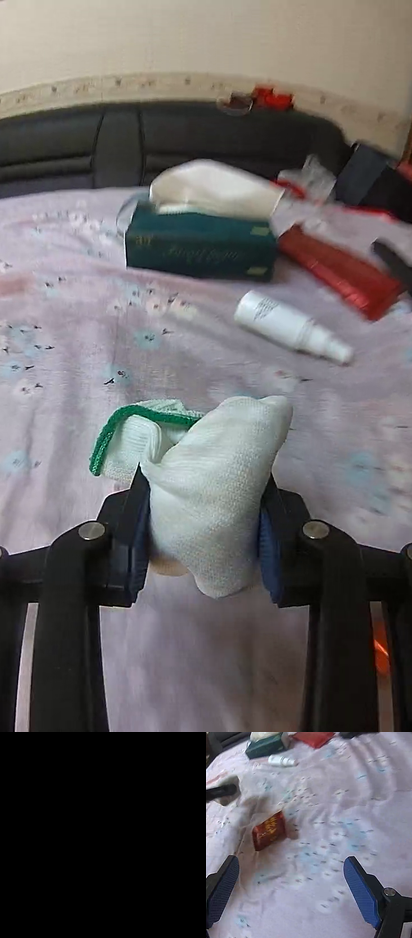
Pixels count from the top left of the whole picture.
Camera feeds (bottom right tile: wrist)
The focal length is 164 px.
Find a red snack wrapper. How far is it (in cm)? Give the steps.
Pixel: (270, 831)
Edge pixels: (263, 821), (274, 842)
Size in the image = √((274 - 263)² + (842 - 821)²) = 24 px
Real size ≈ 4.0 cm
Distance from the camera = focal length × real size / size in the image = 164 × 4.0 / 24 = 27.3 cm
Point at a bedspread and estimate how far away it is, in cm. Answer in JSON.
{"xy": [374, 803], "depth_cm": 24.6}
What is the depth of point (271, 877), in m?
0.24
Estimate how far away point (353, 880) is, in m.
0.10
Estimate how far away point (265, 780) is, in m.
0.43
